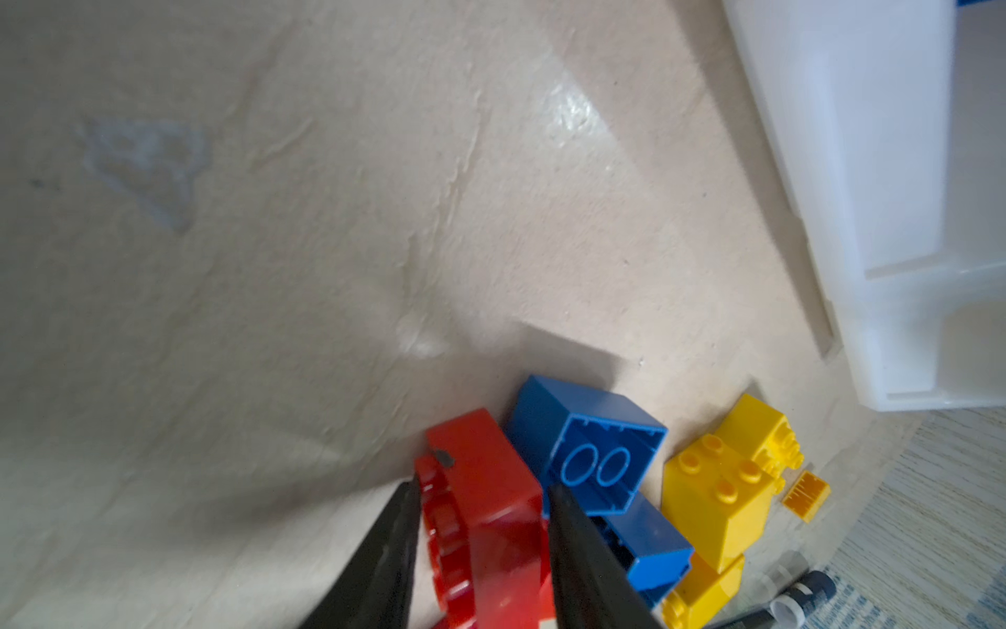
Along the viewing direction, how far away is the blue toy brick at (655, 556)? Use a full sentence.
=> The estimated depth of the blue toy brick at (655, 556) from the camera is 124 millimetres.
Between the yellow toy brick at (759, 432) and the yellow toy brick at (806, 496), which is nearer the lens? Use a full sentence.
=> From the camera's viewpoint, the closer of the yellow toy brick at (806, 496) and the yellow toy brick at (759, 432) is the yellow toy brick at (759, 432).
